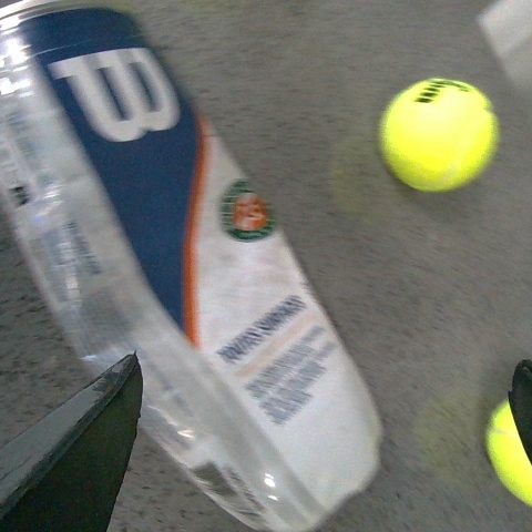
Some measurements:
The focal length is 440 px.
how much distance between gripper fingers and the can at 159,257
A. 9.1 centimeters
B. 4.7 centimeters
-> A
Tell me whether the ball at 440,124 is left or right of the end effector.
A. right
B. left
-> A
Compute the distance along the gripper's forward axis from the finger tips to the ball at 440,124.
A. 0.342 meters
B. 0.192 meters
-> B
